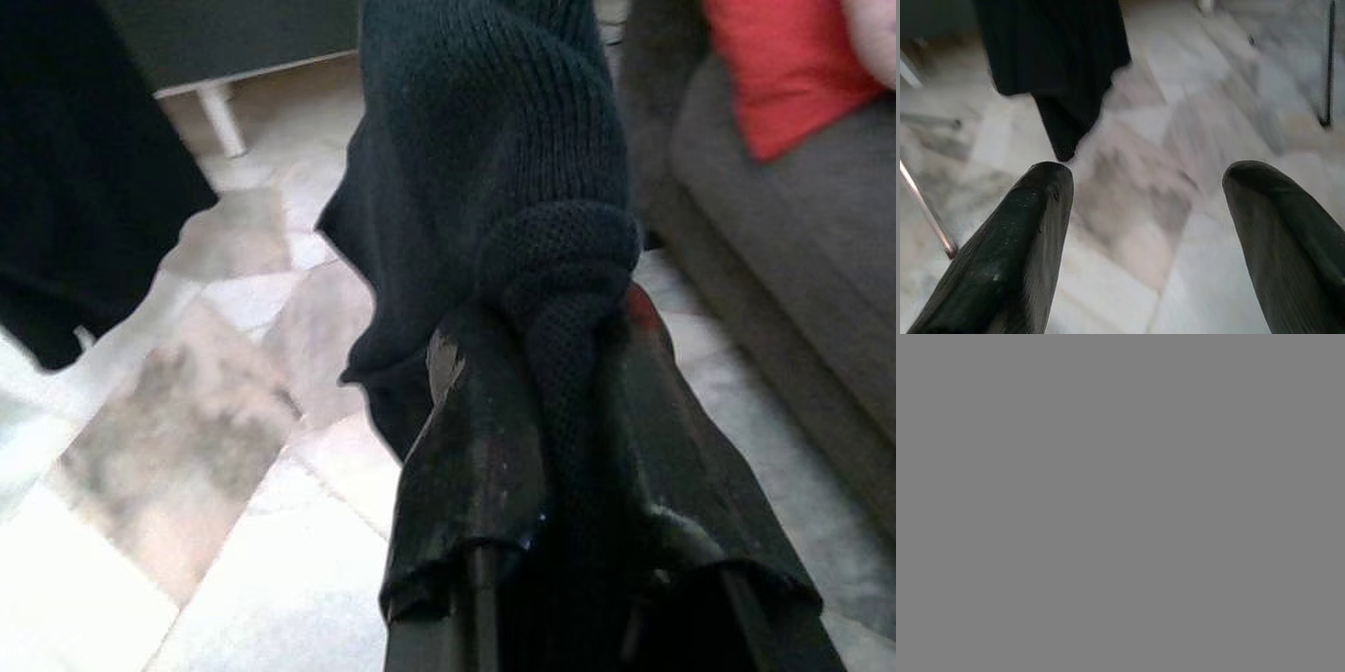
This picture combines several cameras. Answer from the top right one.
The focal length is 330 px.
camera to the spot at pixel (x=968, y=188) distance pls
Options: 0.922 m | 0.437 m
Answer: 0.922 m
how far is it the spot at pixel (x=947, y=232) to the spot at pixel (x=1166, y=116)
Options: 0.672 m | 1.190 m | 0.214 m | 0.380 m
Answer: 0.672 m
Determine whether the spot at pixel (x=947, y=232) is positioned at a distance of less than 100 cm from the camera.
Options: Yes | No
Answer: Yes
